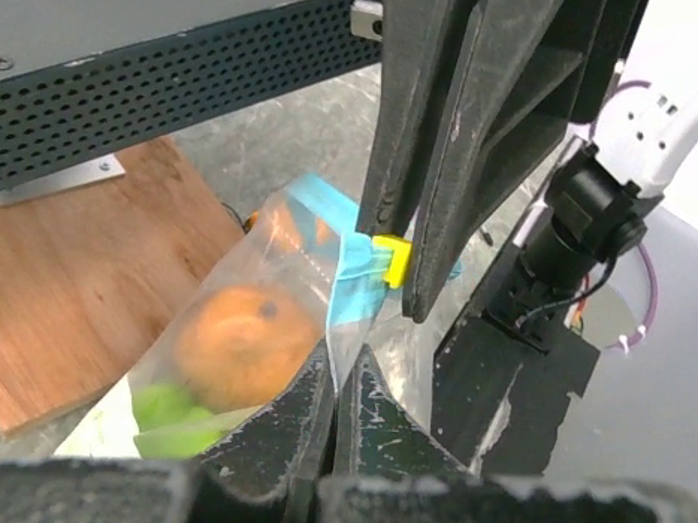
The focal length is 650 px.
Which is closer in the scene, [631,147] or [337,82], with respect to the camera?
[631,147]

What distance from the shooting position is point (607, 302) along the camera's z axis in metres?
0.65

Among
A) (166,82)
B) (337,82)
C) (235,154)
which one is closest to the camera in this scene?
(166,82)

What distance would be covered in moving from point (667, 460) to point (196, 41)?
1.709ft

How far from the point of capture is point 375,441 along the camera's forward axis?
0.282 ft

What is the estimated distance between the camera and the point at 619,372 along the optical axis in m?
0.59

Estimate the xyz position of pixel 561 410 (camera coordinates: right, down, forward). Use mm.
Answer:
(181, 126, 538)

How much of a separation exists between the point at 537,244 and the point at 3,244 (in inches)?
17.55

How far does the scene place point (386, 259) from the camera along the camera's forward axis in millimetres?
138

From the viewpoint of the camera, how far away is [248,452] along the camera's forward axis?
0.269ft

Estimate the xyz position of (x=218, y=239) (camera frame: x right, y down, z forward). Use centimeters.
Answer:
(-10.5, -1.7, 53.1)

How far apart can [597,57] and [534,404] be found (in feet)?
1.36

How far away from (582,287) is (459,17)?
0.55 metres

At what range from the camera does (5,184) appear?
206 mm

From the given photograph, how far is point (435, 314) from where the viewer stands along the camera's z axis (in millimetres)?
568

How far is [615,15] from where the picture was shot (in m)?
0.15

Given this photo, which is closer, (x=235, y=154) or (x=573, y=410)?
(x=573, y=410)

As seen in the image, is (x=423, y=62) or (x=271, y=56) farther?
(x=271, y=56)

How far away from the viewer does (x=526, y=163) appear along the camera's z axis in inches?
6.48

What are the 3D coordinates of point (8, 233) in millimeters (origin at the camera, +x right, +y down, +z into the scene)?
(-246, -20, 474)

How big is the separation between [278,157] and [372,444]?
575mm

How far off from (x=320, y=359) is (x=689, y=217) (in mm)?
820

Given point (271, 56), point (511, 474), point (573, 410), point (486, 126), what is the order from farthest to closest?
point (573, 410)
point (511, 474)
point (271, 56)
point (486, 126)
